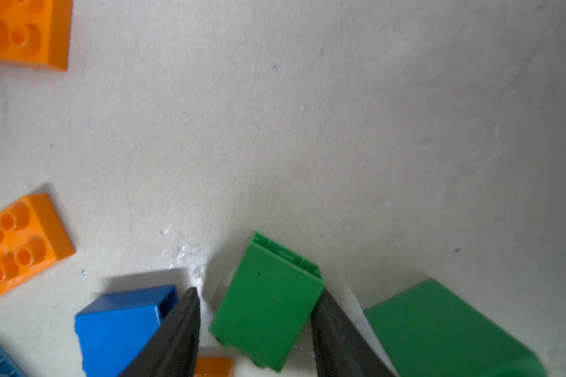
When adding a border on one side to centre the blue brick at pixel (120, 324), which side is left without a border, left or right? right
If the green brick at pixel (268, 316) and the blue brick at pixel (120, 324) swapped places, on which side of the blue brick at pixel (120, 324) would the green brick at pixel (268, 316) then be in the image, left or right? left
